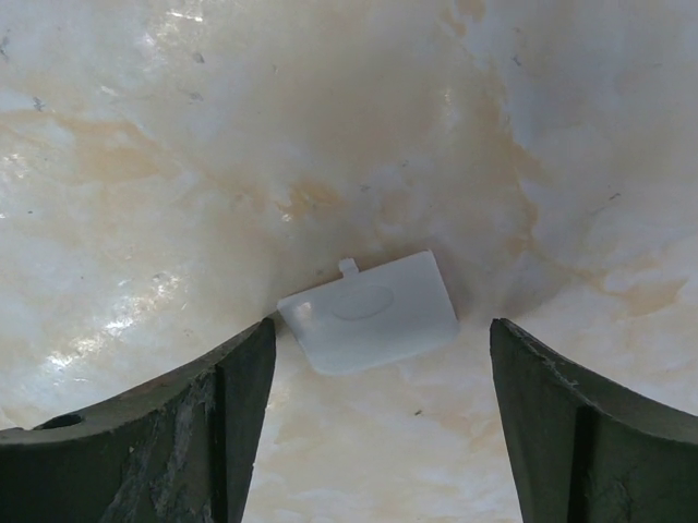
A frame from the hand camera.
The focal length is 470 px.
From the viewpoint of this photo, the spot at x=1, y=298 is 6 inches away.
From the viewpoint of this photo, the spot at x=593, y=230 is 5 inches away.
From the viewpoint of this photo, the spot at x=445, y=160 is 5 inches away.
